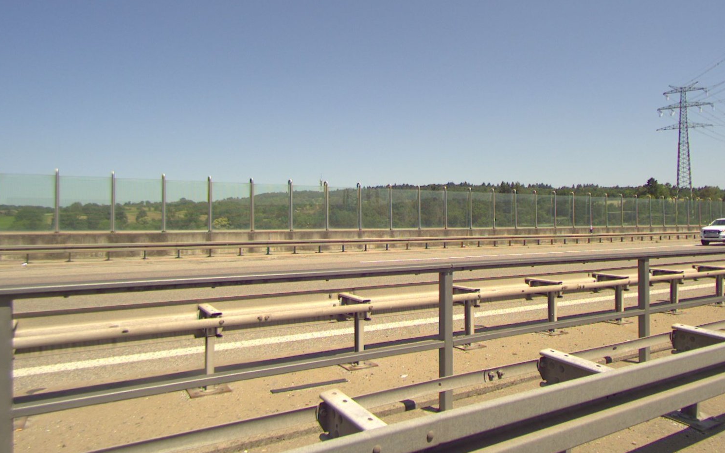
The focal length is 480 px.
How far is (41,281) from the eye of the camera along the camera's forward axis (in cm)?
1216

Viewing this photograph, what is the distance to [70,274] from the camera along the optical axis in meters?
14.2

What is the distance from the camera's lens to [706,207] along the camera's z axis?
4496 cm

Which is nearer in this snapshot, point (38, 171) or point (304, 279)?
point (304, 279)

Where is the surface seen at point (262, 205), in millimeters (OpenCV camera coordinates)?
(-11709, -2416, 56481)

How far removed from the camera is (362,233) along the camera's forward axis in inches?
1044

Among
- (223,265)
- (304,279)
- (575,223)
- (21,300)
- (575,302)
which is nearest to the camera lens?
(575,302)

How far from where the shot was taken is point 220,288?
10523 mm

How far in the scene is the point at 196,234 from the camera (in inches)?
875

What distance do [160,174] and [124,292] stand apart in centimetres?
1255

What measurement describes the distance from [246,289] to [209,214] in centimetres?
1300

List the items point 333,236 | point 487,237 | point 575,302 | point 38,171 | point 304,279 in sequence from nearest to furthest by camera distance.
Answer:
point 575,302
point 304,279
point 38,171
point 333,236
point 487,237

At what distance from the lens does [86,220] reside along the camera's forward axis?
2028 centimetres

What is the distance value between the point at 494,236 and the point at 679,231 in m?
23.1

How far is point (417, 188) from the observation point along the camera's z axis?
28.3 meters

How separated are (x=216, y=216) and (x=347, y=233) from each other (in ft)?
22.8

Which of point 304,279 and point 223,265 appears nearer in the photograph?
point 304,279

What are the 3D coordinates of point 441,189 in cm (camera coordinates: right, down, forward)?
(487, -219, 2945)

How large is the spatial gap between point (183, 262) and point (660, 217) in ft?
131

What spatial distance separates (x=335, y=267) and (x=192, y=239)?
858 centimetres

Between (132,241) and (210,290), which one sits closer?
(210,290)

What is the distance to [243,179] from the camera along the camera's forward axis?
23.6m

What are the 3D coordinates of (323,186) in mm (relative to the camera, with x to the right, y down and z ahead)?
(-2078, -2069, 25596)
